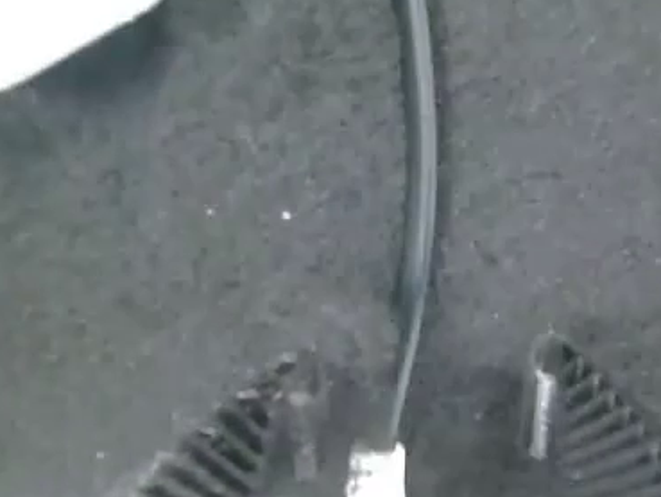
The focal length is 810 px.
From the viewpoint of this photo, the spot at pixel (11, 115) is 0.13 m away.
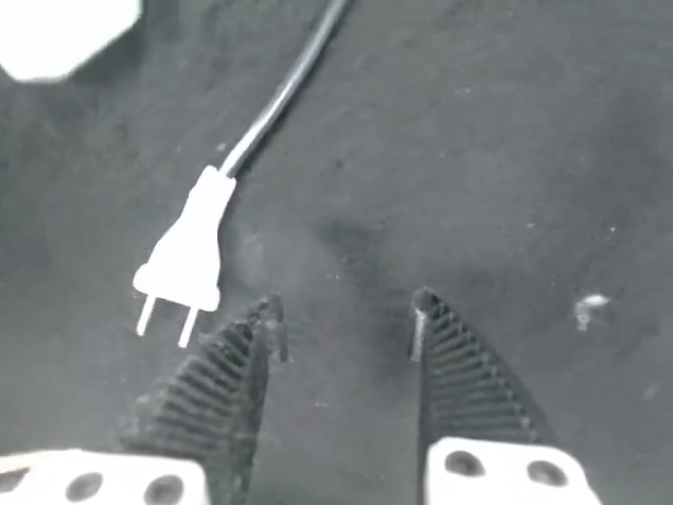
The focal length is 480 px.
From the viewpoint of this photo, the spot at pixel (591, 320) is 0.16 m away.
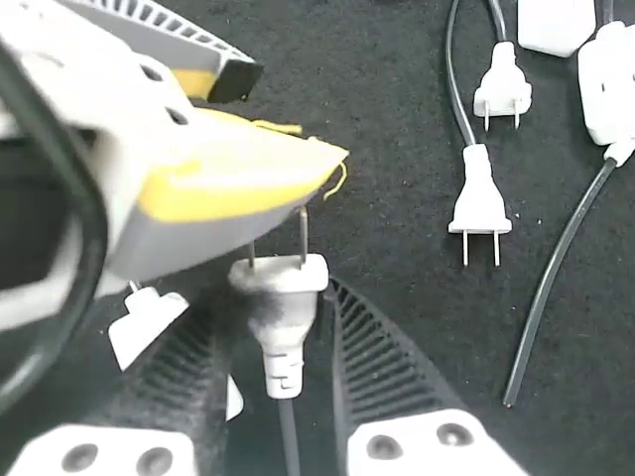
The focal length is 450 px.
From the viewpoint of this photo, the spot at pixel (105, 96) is 0.05 m away.
